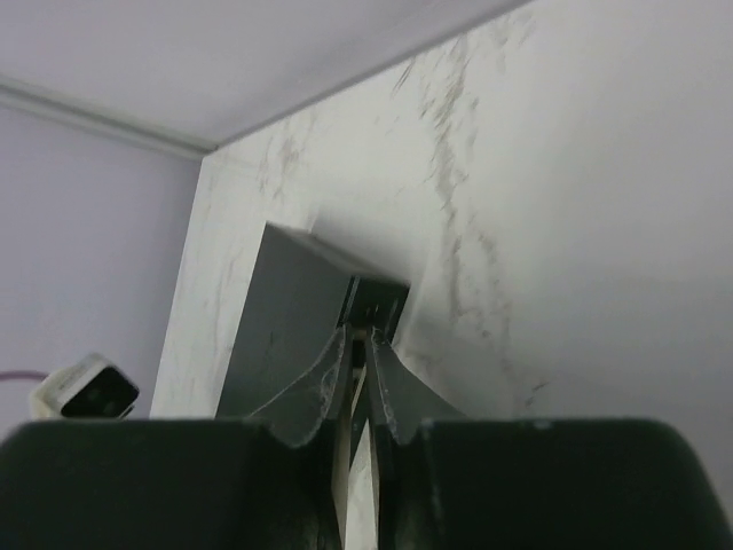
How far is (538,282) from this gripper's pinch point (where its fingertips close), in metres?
0.06

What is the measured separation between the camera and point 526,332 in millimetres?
119

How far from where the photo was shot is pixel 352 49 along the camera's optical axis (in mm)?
238

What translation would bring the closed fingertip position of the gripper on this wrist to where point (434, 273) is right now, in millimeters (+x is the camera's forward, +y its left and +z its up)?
(5, -26, 22)

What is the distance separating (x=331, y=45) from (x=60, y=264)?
48.6 cm

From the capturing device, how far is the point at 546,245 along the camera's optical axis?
11.8 cm

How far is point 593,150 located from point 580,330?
45mm

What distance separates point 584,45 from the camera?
0.12 m

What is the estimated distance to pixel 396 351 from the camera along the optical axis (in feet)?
0.53

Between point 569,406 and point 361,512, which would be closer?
point 569,406

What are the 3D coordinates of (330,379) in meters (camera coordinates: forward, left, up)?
(0.100, 0.008, -0.023)

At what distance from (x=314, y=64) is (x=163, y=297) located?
45.0 centimetres

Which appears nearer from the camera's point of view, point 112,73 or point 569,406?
point 569,406

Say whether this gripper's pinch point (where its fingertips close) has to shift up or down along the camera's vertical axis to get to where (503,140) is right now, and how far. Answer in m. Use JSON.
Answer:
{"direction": "up", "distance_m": 0.063}

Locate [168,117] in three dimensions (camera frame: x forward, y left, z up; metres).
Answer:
(0.491, 0.216, 0.175)

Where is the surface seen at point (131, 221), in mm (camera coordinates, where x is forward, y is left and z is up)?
(579, 304, 71)

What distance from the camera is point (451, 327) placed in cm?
14.2

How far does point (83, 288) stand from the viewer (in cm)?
56.5

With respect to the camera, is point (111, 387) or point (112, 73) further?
point (112, 73)

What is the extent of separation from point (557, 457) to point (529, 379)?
0.288ft

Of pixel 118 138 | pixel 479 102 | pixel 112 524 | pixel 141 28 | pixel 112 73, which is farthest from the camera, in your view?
pixel 118 138

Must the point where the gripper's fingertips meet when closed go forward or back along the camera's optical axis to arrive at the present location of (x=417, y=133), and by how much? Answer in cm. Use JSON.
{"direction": "forward", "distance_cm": 2.8}

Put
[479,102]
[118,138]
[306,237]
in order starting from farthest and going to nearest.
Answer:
[118,138], [306,237], [479,102]

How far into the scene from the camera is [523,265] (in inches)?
4.83

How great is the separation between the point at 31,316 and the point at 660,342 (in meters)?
0.65

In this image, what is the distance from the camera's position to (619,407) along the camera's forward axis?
0.312ft
